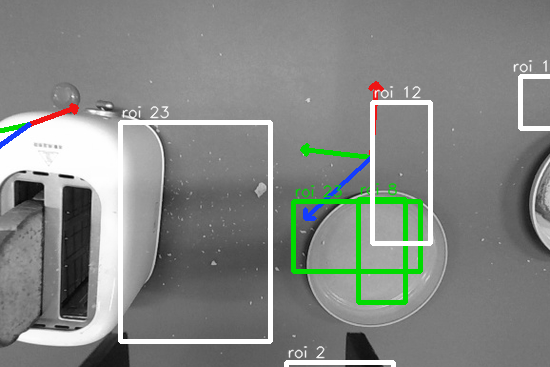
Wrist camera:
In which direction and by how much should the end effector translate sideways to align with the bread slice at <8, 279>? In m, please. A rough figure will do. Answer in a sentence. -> I'd say 0.19 metres to the left.
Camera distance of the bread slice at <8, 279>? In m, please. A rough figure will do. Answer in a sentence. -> I'd estimate 0.28 metres.
